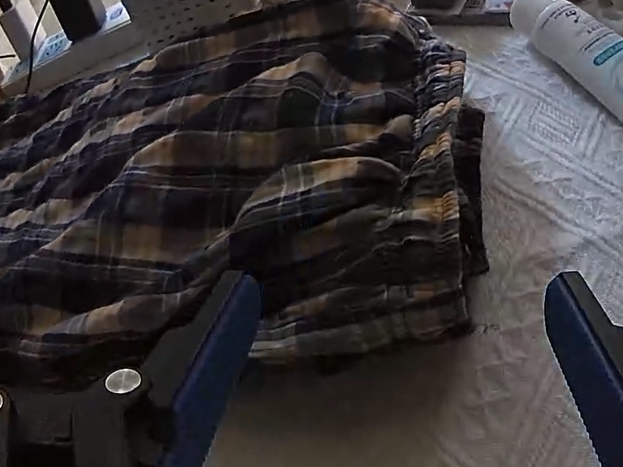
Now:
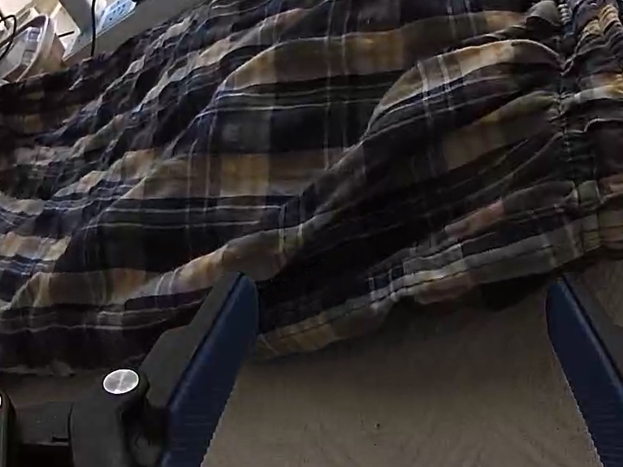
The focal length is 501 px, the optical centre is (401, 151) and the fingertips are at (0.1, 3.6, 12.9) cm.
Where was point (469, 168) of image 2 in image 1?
[312, 261]
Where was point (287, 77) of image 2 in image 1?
[182, 162]
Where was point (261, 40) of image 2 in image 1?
[168, 119]
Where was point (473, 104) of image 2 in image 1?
[316, 212]
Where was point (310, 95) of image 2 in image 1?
[199, 180]
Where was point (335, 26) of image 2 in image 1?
[224, 123]
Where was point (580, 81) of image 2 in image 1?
[406, 201]
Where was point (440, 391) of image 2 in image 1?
[280, 435]
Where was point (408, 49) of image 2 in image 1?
[279, 150]
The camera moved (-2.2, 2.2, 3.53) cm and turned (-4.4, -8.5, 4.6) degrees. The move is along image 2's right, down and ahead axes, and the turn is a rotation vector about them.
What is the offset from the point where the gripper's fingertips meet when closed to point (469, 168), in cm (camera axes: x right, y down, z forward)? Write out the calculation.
In image 1: (312, 261)
Lens distortion: small
Corrected for the turn = (312, 261) rotated by (4.4, 8.5, -4.6) degrees = (395, 224)
Parallax in x = 395 - 469 = -74 px
Pixels from centre = 395 - 401 = -6 px
Depth = (focal length * move right - pixels from centre * move ahead) / parallax = (501 * (-2.2) - (-6) * 3.53) / (-74) = (-1102.2 - (-21.18)) / (-74) = -1081.02 / (-74) = 14.6 cm
Right of the camera = (x - centre x) * depth / focal length = (469 - 401) * 14.6 / 501 = 2.0 cm
Down from the camera = (y - centre y) * depth / focal length = (168 - 151) * 14.6 / 501 = 0.5 cm
Offset = (right, down, depth) - fingertips = (2.0, 0.5, 14.6) - (0.1, 3.6, 12.9) = (1.9, -3.1, 1.7) cm
Between the fingers? no
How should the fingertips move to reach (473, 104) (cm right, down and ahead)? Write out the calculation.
In image 1: (316, 212)
Lens distortion: small
Corrected for the turn = (316, 212) rotated by (4.4, 8.5, -4.6) degrees = (395, 176)
Parallax in x = 395 - 473 = -78 px
Pixels from centre = 395 - 401 = -6 px
Depth = (focal length * move right - pixels from centre * move ahead) / parallax = (501 * (-2.2) - (-6) * 3.53) / (-78) = (-1102.2 - (-21.18)) / (-78) = -1081.02 / (-78) = 13.9 cm
Right of the camera = (x - centre x) * depth / focal length = (473 - 401) * 13.9 / 501 = 2.0 cm
Down from the camera = (y - centre y) * depth / focal length = (104 - 151) * 13.9 / 501 = -1.3 cm
Offset = (right, down, depth) - fingertips = (2.0, -1.3, 13.9) - (0.1, 3.6, 12.9) = (1.9, -4.9, 1.0) cm
Between the fingers? no
